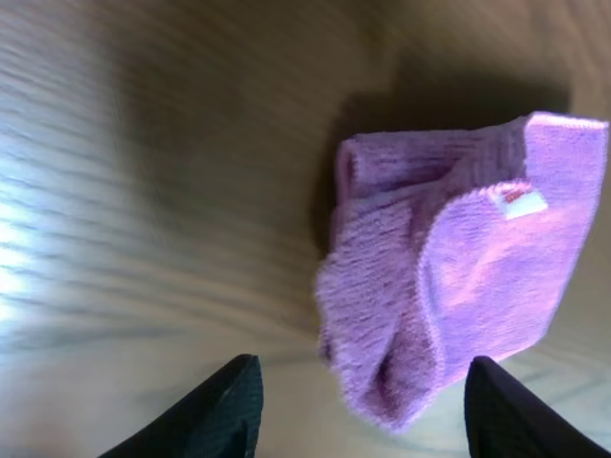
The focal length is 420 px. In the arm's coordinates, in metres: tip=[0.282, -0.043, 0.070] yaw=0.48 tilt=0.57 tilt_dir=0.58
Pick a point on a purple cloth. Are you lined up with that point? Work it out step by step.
Purple cloth: at (442, 277)
Spot straight below the gripper: (241, 244)
Error right in the image ~ 0.066 m
Error up in the image ~ -0.013 m
Image right, in the arm's axes = (cos(yaw), sin(yaw)) = (cos(0.48), sin(0.48)) = (0.887, 0.462)
Image up, in the arm's axes = (-sin(yaw), cos(yaw)) = (-0.462, 0.887)
Move = error right * image right + error up * image up = 0.066 * (0.887, 0.462) + (-0.013) * (-0.462, 0.887) = (0.065, 0.019) m
Target = tip + move = (0.282, -0.043) + (0.065, 0.019) = (0.347, -0.024) m
Distance to move = sqrt(0.065**2 + 0.019**2) = 0.068 m
Lined up (within 0.02 m)? 0.068 >= 0.02, so no
